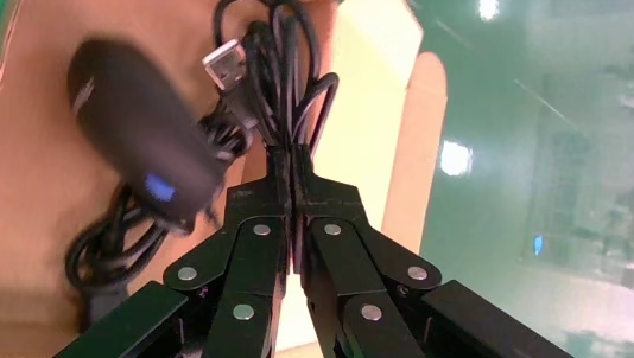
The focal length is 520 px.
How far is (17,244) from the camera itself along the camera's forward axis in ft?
0.809

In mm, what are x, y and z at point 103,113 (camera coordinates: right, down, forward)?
(-101, -31, 234)

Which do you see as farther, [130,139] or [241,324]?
[130,139]

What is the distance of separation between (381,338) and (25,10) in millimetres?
243

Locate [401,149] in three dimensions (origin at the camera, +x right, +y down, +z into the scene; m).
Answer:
(0.075, -0.027, 0.483)

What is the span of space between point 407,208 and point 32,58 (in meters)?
0.351

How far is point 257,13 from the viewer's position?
337 millimetres

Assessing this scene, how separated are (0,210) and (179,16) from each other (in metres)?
0.150

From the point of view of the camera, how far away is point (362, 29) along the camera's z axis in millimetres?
434

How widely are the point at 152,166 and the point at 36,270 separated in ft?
0.277

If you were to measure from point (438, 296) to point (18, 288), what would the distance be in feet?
0.756

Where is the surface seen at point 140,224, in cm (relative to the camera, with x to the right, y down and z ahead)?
(-10.1, 2.6, 28.7)

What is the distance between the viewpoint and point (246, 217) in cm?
12.4

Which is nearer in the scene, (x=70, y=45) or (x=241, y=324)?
(x=241, y=324)

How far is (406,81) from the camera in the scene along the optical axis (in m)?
0.481

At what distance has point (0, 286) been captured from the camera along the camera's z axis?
0.242m

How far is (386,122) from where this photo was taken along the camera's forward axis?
1.520ft

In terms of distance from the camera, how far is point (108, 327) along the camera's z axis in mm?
87

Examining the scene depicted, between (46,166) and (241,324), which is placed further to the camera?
(46,166)

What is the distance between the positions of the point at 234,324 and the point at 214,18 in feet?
0.845

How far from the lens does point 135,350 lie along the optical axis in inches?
3.32
